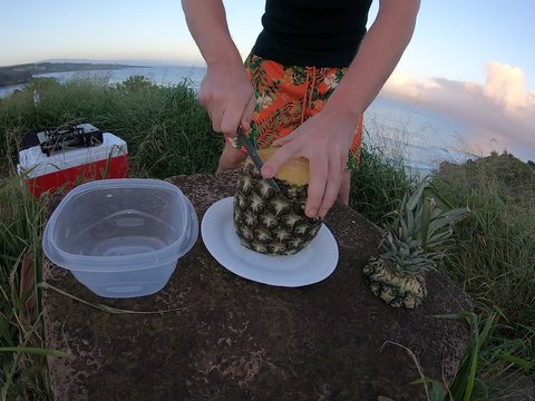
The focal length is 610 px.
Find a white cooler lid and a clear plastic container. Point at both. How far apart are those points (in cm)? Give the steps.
White cooler lid: pixel (69, 156), depth ~ 161.5 cm
Clear plastic container: pixel (122, 235), depth ~ 100.4 cm
Gap in the image plane ~ 33.4 cm
Depth gap = 161.5 - 100.4 = 61.1 cm
Total distance = sqrt(gap in the image plane**2 + depth gap**2) = sqrt(33.4**2 + 61.1**2) = 69.6 cm
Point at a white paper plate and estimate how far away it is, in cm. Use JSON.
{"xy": [265, 264], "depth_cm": 97.1}
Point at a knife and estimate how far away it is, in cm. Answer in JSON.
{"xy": [254, 156], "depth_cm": 88.3}
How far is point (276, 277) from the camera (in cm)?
94.8
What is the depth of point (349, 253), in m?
1.112
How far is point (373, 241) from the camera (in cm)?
116.3
